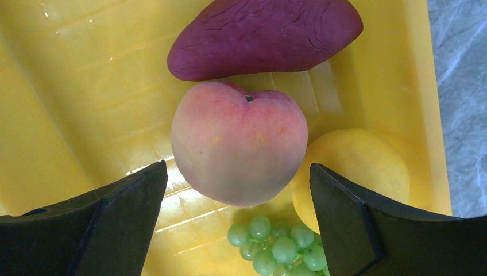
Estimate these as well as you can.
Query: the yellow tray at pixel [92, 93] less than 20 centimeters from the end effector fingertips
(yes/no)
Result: Yes.
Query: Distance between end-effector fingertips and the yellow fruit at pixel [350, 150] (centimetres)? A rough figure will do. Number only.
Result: 7
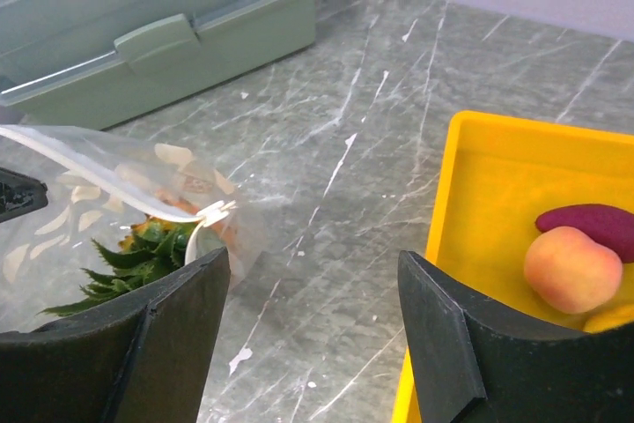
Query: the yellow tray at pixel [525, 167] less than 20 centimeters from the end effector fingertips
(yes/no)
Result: No.
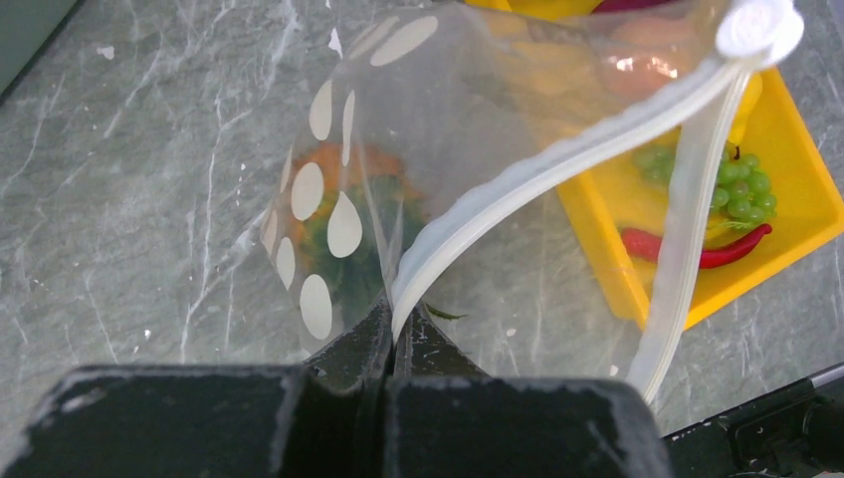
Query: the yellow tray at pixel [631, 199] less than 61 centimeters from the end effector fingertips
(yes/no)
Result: Yes.
